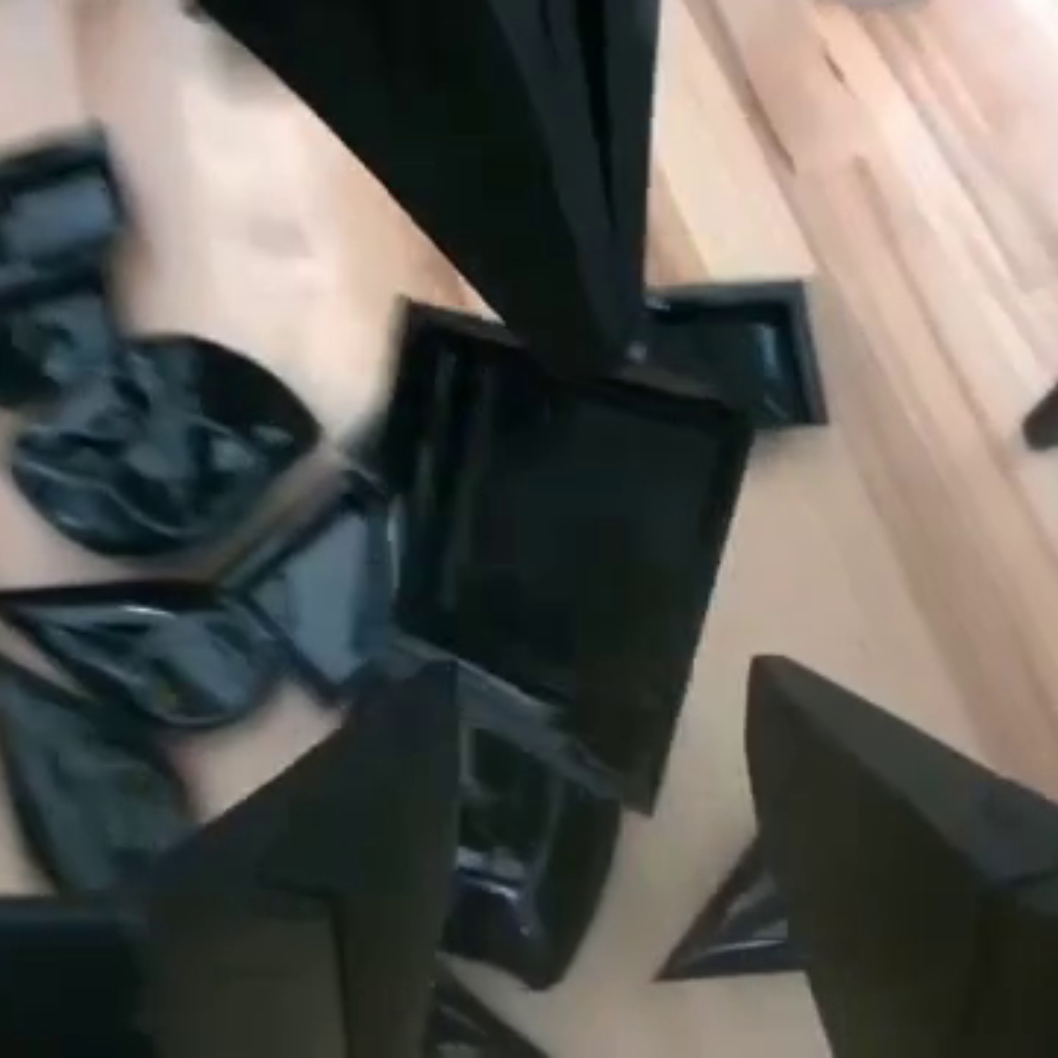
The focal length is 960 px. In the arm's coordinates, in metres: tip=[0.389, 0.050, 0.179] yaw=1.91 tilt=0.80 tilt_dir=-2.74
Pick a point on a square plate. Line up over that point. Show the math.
Square plate: pixel (574, 559)
Going straight down, the gripper lands at: (610, 757)
Offset right in the image ~ -0.005 m
Offset up in the image ~ 0.026 m
Image right, in the arm's axes = (cos(yaw), sin(yaw)) = (cos(1.91), sin(1.91)) = (-0.333, 0.943)
Image up, in the arm's axes = (-sin(yaw), cos(yaw)) = (-0.943, -0.333)
Move = offset right * image right + offset up * image up = -0.005 * (-0.333, 0.943) + 0.026 * (-0.943, -0.333) = (-0.023, -0.013) m
New position = tip + move = (0.389, 0.050) + (-0.023, -0.013) = (0.366, 0.037) m
Length of the move = sqrt((-0.023)**2 + (-0.013)**2) = 0.026 m
Lined up already (within 0.02 m)? 0.026 >= 0.02, so no
